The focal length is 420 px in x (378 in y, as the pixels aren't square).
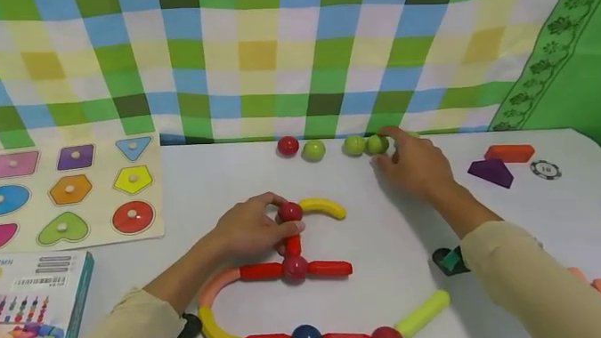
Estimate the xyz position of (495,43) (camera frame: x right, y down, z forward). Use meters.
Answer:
(0.263, -0.191, 0.604)

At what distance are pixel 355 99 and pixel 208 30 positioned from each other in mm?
261

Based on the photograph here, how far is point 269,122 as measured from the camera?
2.243 ft

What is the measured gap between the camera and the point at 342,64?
59.7cm

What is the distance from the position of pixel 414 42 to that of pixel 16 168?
640mm

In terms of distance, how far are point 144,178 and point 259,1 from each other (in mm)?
340

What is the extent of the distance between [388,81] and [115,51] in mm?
398

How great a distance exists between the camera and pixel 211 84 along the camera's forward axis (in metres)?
0.610

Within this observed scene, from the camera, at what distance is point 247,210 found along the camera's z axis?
0.542m

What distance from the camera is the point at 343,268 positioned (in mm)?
549

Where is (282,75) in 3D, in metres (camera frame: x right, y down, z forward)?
(-0.026, -0.149, 0.596)

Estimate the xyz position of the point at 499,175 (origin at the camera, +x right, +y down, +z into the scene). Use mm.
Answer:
(286, 6, 679)

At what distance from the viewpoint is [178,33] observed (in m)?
0.533

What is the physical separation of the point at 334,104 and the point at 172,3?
29.7cm

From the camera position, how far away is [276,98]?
640mm

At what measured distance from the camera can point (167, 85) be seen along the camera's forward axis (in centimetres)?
60.8

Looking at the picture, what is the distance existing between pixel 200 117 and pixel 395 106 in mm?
312

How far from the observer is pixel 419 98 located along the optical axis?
0.668 meters
